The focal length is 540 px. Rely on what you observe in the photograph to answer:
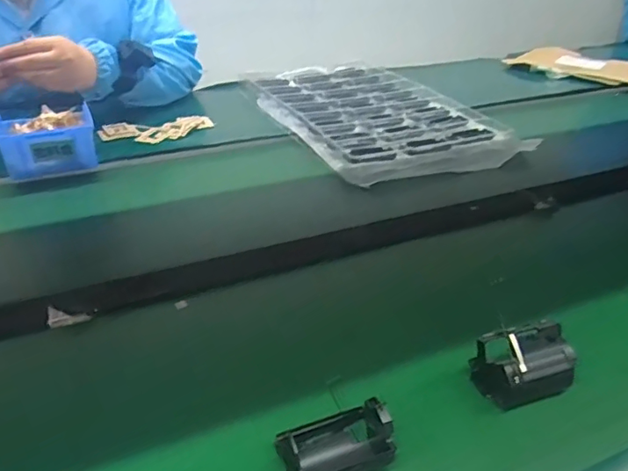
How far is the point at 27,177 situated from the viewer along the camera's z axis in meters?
0.692

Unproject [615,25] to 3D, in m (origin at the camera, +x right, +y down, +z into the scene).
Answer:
(1.120, -0.782, 2.001)

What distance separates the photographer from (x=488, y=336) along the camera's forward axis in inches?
16.24

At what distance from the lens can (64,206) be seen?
758 mm

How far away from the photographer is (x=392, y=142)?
0.797 m

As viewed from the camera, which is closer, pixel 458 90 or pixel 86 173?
pixel 86 173

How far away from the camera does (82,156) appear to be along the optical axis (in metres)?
0.726

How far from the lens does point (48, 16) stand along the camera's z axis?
95.4 centimetres

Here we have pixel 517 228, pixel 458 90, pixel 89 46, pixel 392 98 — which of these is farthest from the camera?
pixel 458 90

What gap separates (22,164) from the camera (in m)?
0.683

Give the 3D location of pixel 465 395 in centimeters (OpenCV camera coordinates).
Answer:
(11.9, 12.6, 42.2)

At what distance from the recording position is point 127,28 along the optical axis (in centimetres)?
99.2

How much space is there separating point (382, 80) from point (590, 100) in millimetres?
489

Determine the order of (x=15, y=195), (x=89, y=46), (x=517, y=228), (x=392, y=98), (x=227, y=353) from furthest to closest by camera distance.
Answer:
(x=392, y=98) → (x=89, y=46) → (x=15, y=195) → (x=517, y=228) → (x=227, y=353)

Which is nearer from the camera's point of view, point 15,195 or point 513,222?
point 513,222

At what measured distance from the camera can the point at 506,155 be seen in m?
0.799

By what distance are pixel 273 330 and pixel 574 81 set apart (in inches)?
36.09

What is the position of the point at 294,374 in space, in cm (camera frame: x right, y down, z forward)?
(-2.0, 14.5, 56.0)

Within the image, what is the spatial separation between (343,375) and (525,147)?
1.566ft

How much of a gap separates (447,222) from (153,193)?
0.441 metres

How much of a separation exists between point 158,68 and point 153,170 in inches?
9.11

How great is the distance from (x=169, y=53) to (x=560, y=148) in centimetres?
85.8

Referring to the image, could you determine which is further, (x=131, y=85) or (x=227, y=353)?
(x=131, y=85)
